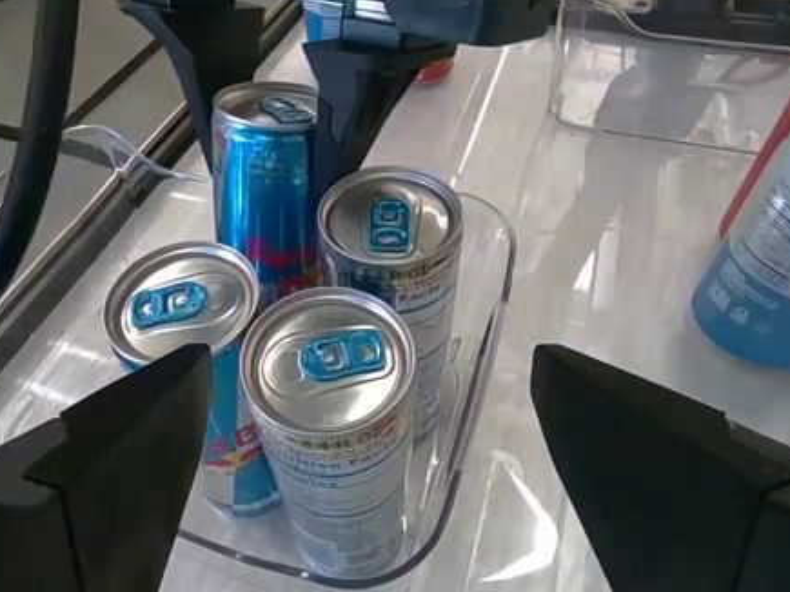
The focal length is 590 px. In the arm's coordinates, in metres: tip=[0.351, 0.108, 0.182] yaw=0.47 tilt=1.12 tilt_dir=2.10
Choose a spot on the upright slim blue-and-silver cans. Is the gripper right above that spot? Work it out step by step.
Upright slim blue-and-silver cans: pixel (307, 374)
Where the gripper would land: below the picture
Error right in the picture ~ -0.022 m
Error up in the picture ~ 0.036 m
Picture right, in the arm's axes = (cos(yaw), sin(yaw)) = (cos(0.47), sin(0.47)) = (0.892, 0.453)
Picture up, in the arm's axes = (-sin(yaw), cos(yaw)) = (-0.453, 0.892)
Move = error right * picture right + error up * picture up = -0.022 * (0.892, 0.453) + 0.036 * (-0.453, 0.892) = (-0.036, 0.022) m
Target = tip + move = (0.351, 0.108) + (-0.036, 0.022) = (0.315, 0.130) m
Distance to move = sqrt((-0.036)**2 + 0.022**2) = 0.042 m
Lined up (within 0.02 m)? 0.042 >= 0.02, so no
